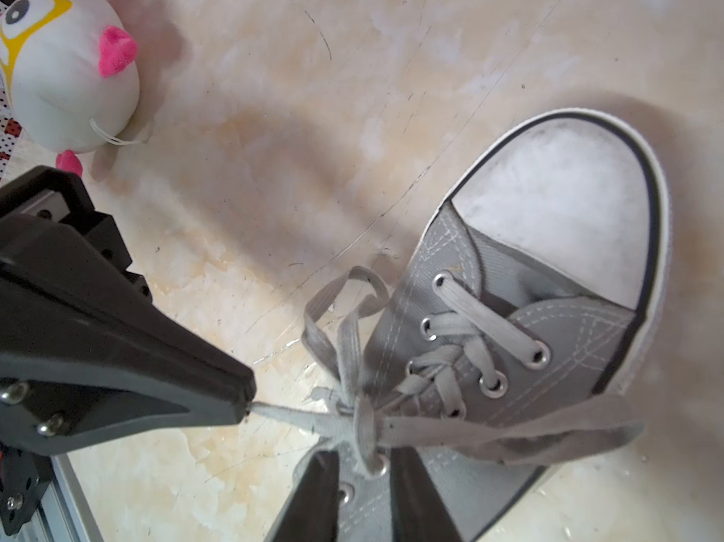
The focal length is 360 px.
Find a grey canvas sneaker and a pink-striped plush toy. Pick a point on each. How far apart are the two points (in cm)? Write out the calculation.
Grey canvas sneaker: pixel (493, 370), depth ~ 12.4 cm
Pink-striped plush toy: pixel (62, 41), depth ~ 26.6 cm
Offset in the image plane ~ 32.8 cm
Depth offset = 26.6 - 12.4 = 14.2 cm
Straight-line distance = sqrt(offset in the image plane**2 + depth offset**2) = sqrt(32.8**2 + 14.2**2) = 35.7 cm
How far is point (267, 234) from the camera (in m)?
0.24
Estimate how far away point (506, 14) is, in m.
0.18
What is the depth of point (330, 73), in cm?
23.1
